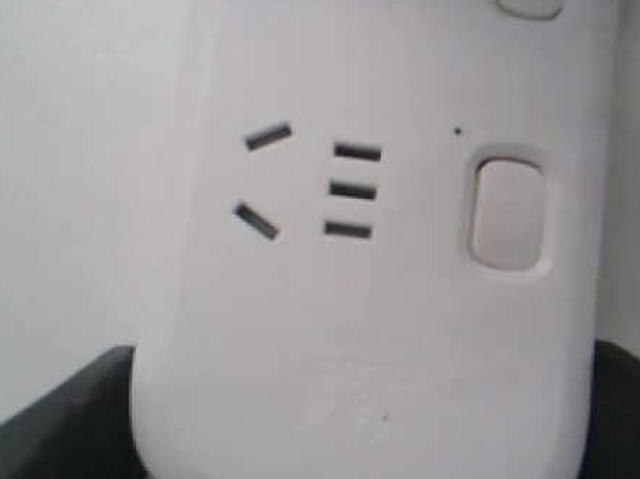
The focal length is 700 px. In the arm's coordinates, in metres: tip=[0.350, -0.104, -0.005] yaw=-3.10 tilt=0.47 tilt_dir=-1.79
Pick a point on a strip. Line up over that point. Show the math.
Strip: at (372, 355)
Going straight down, the gripper lands at: (365, 423)
Error right in the image: about -0.001 m
Error up in the image: about 0.013 m
Image right, in the arm's axes = (cos(yaw), sin(yaw)) = (cos(-3.10), sin(-3.10)) = (-0.999, -0.042)
Image up, in the arm's axes = (-sin(yaw), cos(yaw)) = (0.042, -0.999)
Move = error right * image right + error up * image up = -0.001 * (-0.999, -0.042) + 0.013 * (0.042, -0.999) = (0.002, -0.013) m
Goal = tip + move = (0.350, -0.104) + (0.002, -0.013) = (0.352, -0.117) m
Distance to move = sqrt(0.002^2 + (-0.013)^2) = 0.013 m
Lined up to begin with (within 0.02 m)? 0.013 < 0.02, so yes
